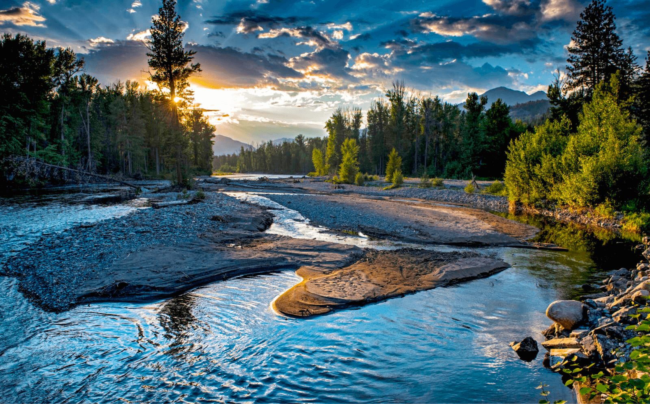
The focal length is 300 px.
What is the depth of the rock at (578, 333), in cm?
546.1
